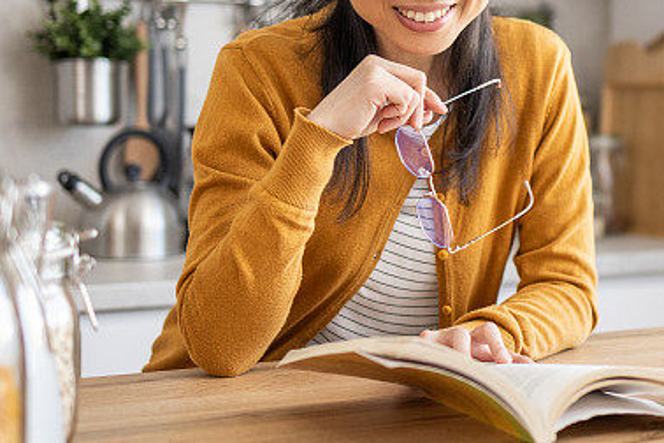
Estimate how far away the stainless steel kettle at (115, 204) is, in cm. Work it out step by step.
Endpoints: (125, 127), (125, 260)
Physical size ≈ 27.1 cm
Apparent size = 260 − 127 = 133 px
Focal length ≈ 1220 px
Distance from the camera = focal length × physical size ÷ apparent size = 1220 × 27.1 ÷ 133 = 248.6 cm
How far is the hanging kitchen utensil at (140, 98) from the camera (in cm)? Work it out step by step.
Endpoints: (153, 30), (139, 168)
Physical size ≈ 30.9 cm
Apparent size = √((153 − 139)² + (168 − 30)²) = 139 px
Distance from the camera = focal length × physical size ÷ apparent size = 1220 × 30.9 ÷ 139 = 271.2 cm
